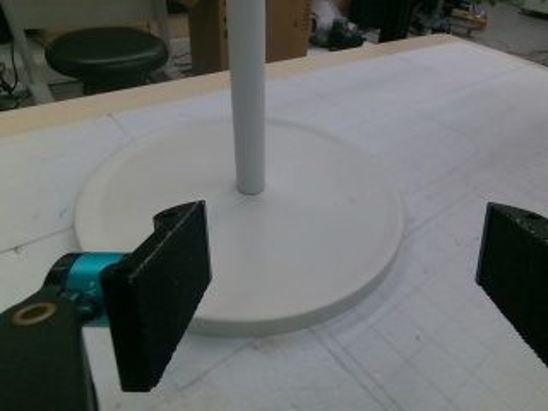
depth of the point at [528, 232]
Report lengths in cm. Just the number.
7.9
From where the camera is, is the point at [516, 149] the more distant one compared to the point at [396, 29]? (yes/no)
No
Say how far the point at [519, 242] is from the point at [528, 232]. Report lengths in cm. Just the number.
0.4
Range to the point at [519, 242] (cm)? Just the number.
8.2
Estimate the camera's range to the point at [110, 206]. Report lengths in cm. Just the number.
23.5
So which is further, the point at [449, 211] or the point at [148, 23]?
point at [148, 23]
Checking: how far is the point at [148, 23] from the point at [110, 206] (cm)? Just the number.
194.1
